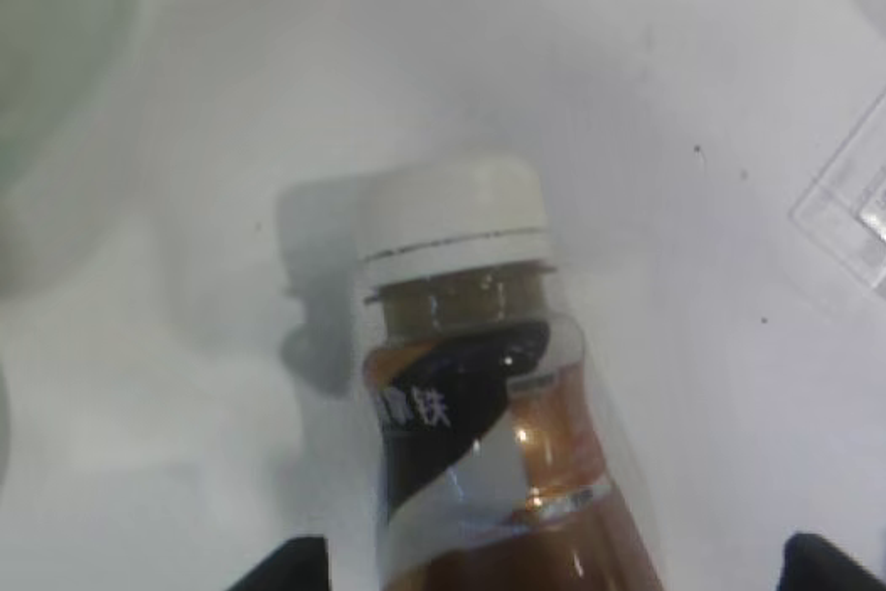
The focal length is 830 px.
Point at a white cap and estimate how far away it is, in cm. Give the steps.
Position in the image: (469, 211)
Edges: (359, 232), (543, 202)
Size in the image = √((543 - 359)² + (232 - 202)²) = 186 px
Physical size ≈ 3.0 cm
Depth = focal length · physical size / size in the image = 830 · 3.0 / 186 = 13.4 cm
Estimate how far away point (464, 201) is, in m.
0.13
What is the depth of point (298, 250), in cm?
16.3
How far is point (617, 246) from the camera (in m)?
0.17
